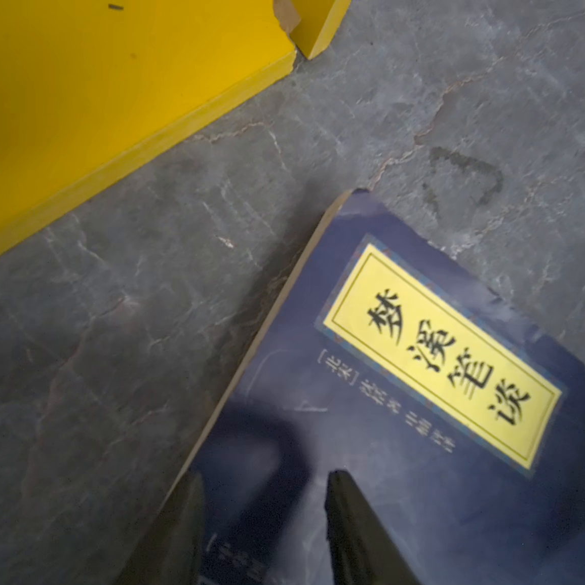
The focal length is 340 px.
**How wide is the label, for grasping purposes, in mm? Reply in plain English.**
The label: about 33 mm.

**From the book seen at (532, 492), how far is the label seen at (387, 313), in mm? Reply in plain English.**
84 mm

